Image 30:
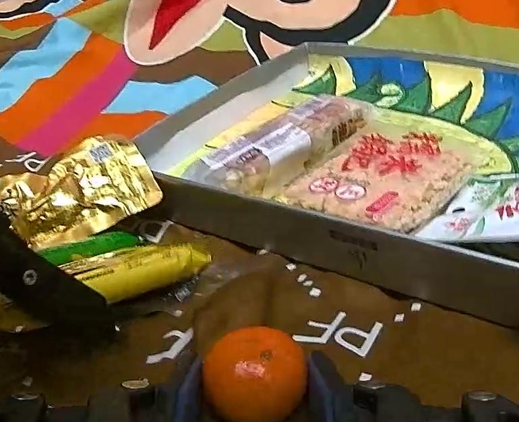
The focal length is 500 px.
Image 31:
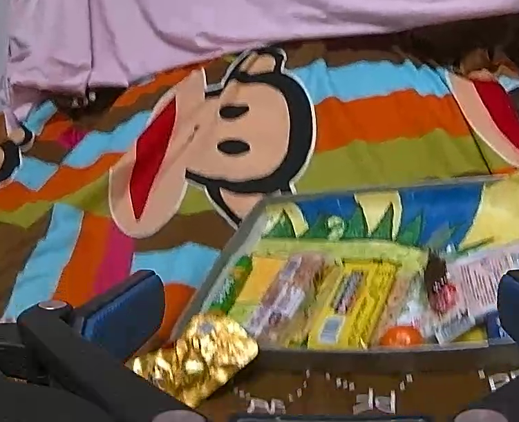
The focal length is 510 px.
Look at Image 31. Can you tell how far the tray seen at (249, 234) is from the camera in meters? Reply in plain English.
Estimated at 0.632m.
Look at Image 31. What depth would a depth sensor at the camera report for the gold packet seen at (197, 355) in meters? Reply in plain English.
Close to 0.428m.
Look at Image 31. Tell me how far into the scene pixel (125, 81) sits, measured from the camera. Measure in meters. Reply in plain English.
Close to 0.985m.
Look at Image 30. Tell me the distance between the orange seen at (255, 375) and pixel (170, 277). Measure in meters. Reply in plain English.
Roughly 0.093m in a straight line.
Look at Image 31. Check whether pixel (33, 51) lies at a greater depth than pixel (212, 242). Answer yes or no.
Yes
